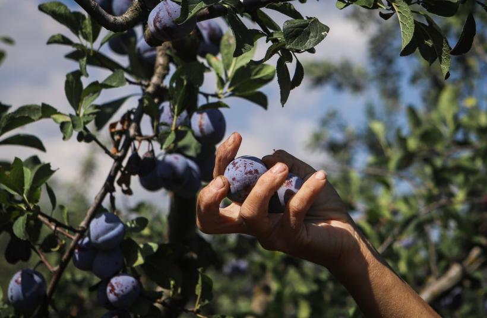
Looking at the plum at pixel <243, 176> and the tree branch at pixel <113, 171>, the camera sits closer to the plum.
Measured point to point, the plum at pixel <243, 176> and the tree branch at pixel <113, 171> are 18 cm apart.
